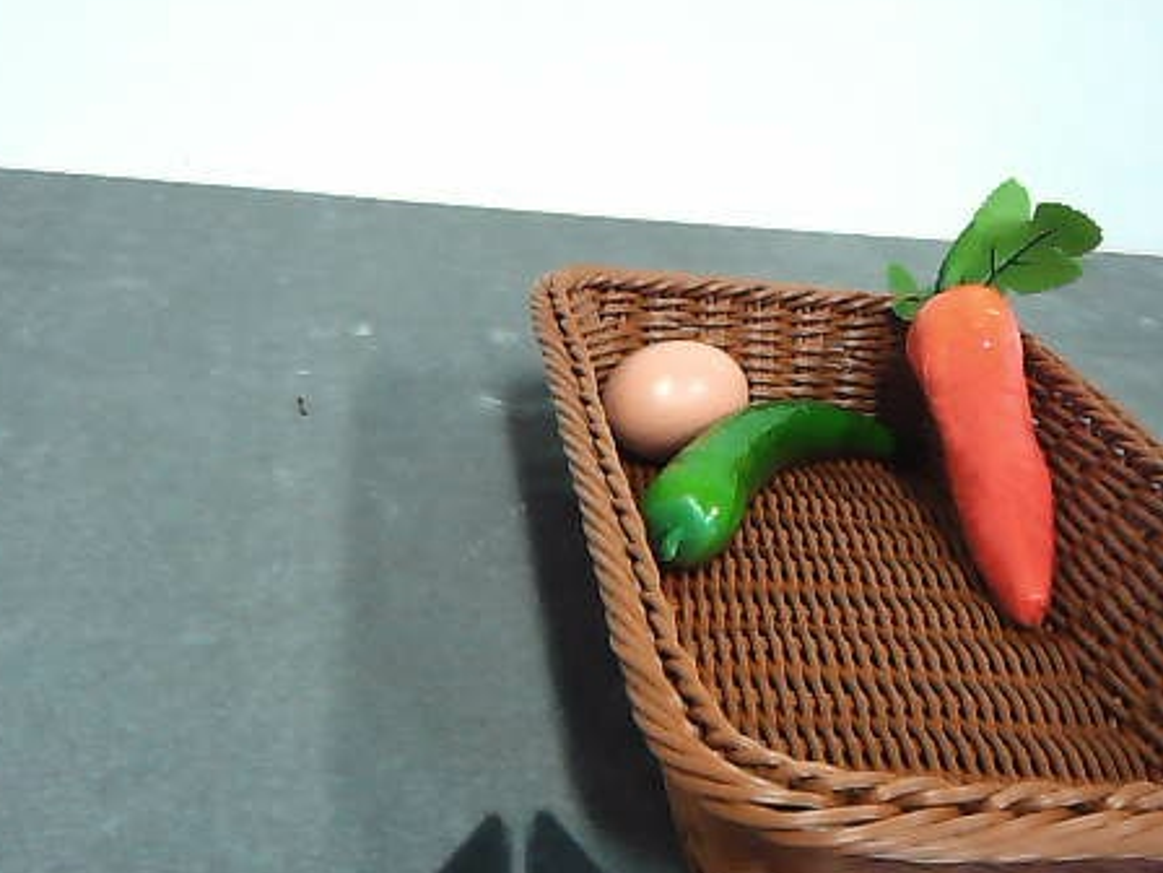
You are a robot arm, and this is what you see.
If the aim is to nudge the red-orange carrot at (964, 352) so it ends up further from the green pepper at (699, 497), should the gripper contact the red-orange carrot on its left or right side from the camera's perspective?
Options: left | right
left
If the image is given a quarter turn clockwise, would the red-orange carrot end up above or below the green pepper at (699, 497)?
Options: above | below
below
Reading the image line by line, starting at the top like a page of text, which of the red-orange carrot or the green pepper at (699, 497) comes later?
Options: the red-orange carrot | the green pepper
the green pepper
